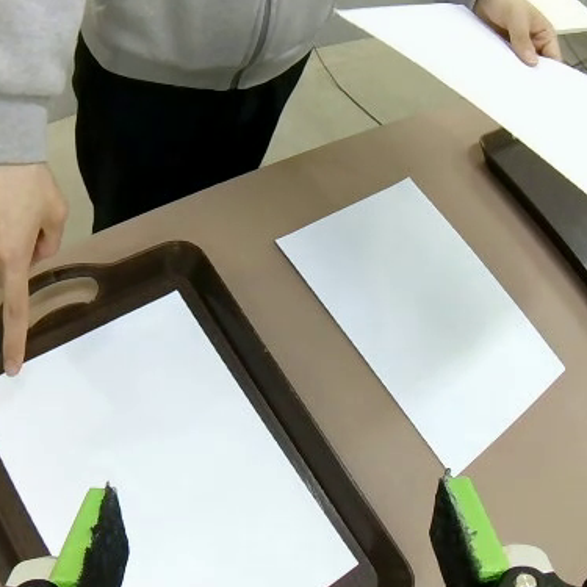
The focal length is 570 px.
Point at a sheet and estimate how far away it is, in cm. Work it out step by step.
Location: (460, 359)
Opposite edges: (347, 208), (509, 423)
Span in the image = √((509 − 347)² + (423 − 208)²) = 269 px
True span ≈ 29.4 cm
Depth = focal length × true span ÷ span in the image = 570 × 29.4 ÷ 269 = 62.3 cm
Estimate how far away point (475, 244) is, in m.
0.645
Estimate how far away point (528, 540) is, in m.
0.490
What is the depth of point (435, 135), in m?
0.722
